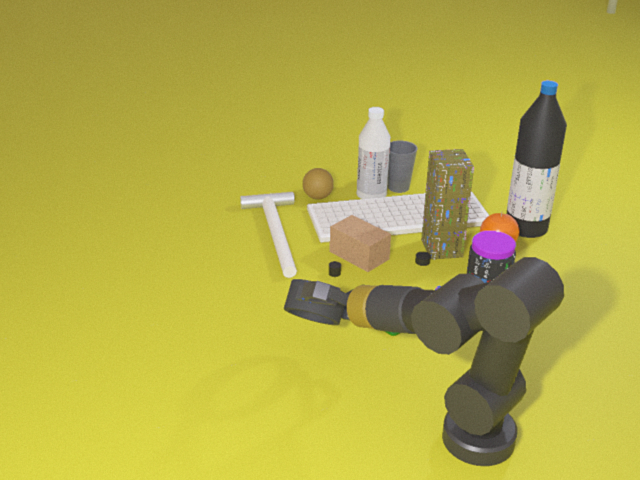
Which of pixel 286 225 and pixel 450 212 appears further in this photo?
pixel 286 225

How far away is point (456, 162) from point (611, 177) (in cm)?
55.7

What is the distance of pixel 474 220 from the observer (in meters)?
1.845

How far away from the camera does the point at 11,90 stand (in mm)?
2392

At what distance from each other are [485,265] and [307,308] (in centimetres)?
36.0

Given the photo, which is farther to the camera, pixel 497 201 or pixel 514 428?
pixel 497 201

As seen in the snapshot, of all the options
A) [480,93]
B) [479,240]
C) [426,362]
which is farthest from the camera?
[480,93]

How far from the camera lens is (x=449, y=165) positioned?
5.410 feet

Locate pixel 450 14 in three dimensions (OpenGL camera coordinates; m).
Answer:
(0.427, 0.738, -2.977)

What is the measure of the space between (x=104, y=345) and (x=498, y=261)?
68.7 cm

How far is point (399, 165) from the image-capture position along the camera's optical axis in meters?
1.921

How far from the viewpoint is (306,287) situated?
4.514ft

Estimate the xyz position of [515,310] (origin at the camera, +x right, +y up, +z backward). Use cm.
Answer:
(24.3, -8.8, -113.1)

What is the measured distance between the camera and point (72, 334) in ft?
5.030

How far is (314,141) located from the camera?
2.168 m

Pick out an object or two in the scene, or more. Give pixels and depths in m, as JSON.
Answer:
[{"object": "box", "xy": [447, 203], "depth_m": 1.682}, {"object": "bottle", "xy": [373, 157], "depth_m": 1.877}]

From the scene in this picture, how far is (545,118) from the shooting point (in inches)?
66.62

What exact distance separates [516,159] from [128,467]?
3.082 feet
